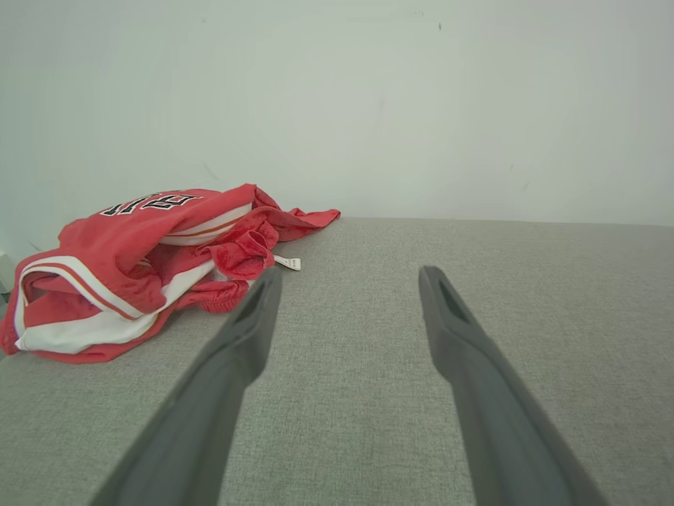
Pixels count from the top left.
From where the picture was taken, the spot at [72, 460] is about 0.203 m away.
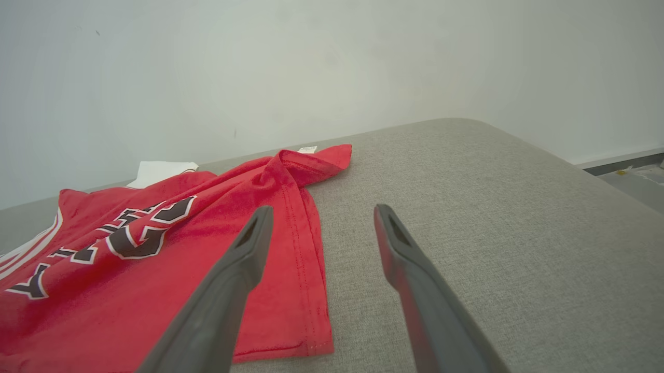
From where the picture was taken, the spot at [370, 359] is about 0.148 m away.
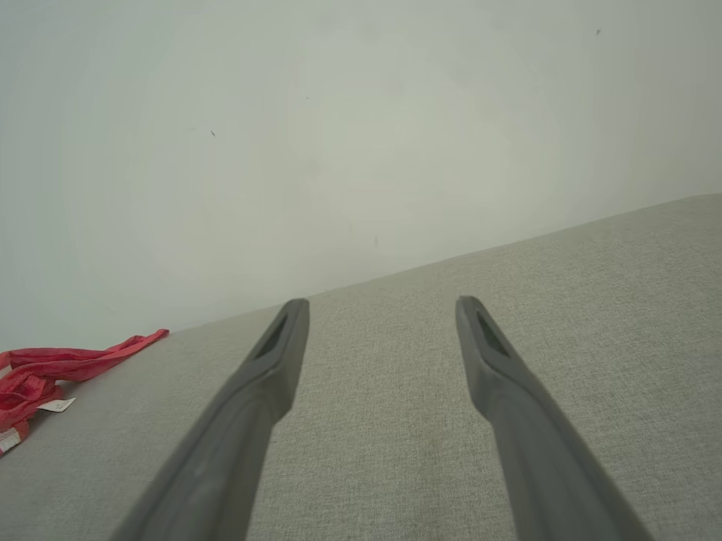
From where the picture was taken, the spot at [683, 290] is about 0.252 m away.
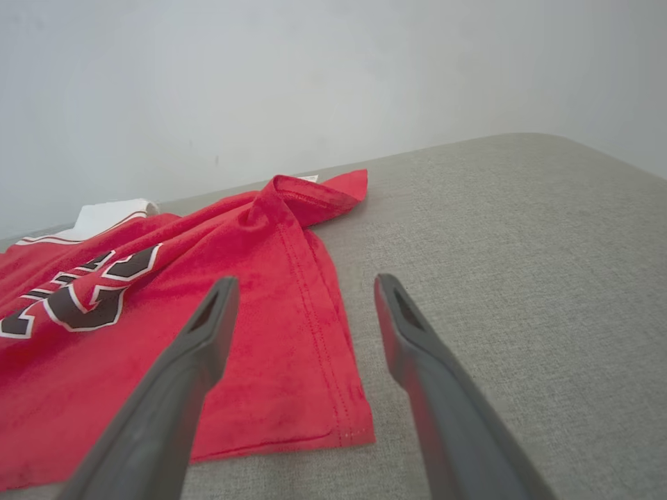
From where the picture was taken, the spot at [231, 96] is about 0.551 m away.
